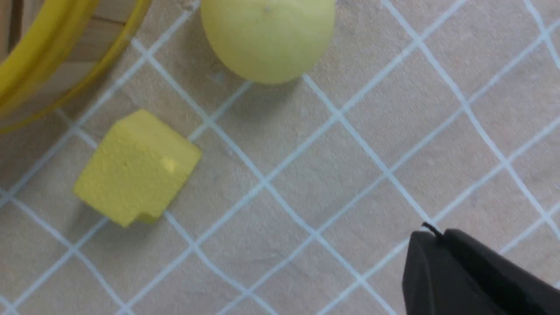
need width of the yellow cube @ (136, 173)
0.036m
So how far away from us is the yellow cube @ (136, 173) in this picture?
0.161m
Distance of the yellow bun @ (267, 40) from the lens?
0.155m
